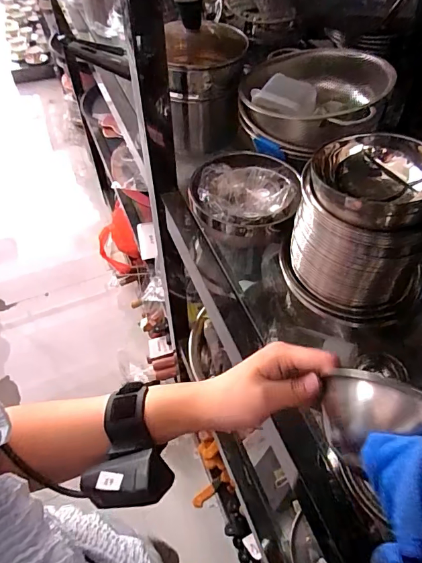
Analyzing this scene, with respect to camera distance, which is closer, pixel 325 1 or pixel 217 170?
pixel 217 170

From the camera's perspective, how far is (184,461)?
4.433 feet

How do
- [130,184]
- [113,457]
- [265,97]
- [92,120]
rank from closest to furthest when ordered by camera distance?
[113,457]
[265,97]
[130,184]
[92,120]

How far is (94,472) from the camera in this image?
334 millimetres

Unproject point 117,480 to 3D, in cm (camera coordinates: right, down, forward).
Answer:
(-6.9, 14.7, 32.1)

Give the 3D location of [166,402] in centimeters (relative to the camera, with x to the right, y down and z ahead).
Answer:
(-3.4, 9.6, 33.5)

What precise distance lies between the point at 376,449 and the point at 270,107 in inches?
17.86

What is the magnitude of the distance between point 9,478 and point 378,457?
20.1 cm

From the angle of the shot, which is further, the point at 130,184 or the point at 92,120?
the point at 92,120

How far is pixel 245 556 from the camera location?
1077mm

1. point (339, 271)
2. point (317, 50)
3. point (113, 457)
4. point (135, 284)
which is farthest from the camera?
point (135, 284)

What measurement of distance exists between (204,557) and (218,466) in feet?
0.768

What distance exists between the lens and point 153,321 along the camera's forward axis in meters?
1.438

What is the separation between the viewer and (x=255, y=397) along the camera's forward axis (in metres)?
0.296

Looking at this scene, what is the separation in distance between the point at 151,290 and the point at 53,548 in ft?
2.655

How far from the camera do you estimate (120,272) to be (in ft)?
5.385

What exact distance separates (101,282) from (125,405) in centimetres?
149.4

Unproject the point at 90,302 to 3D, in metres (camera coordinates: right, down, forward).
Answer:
(-0.500, 0.085, 1.762)

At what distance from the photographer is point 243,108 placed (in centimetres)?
56.5

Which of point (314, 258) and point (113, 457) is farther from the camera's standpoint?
point (314, 258)

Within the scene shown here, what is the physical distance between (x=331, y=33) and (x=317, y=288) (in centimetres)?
62.2

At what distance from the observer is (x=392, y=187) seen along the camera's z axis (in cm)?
38.6

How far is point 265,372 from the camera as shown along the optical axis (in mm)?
304
